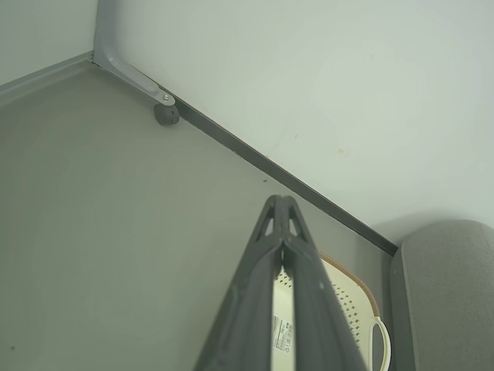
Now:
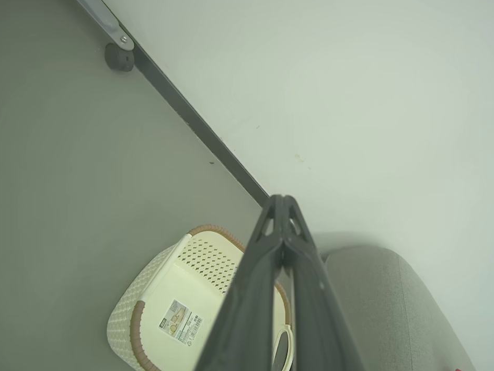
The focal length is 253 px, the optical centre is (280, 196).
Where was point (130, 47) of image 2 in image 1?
[172, 102]
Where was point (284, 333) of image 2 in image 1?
[376, 325]
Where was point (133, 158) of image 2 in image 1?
[198, 194]
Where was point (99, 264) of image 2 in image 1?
[195, 290]
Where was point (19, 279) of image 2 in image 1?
[138, 314]
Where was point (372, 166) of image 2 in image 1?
[423, 138]
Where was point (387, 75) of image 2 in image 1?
[410, 44]
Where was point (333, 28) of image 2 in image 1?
[342, 20]
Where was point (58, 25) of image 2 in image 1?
[114, 104]
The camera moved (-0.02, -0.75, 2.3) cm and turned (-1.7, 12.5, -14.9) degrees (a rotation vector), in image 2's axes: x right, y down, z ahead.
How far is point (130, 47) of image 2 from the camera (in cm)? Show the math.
In image 1: (172, 102)
Lens distortion: too large to triangulate
Depth by eye ≈ 53.1 cm
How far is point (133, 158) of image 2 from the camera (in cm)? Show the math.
In image 1: (198, 194)
Lens distortion: small
Corrected for the turn = (198, 194) rotated by (1.7, -12.5, 14.9) degrees = (136, 155)
Parallax in x = 136 − 133 = 3 px, too small to triangulate
Depth by eye ≈ 51.8 cm
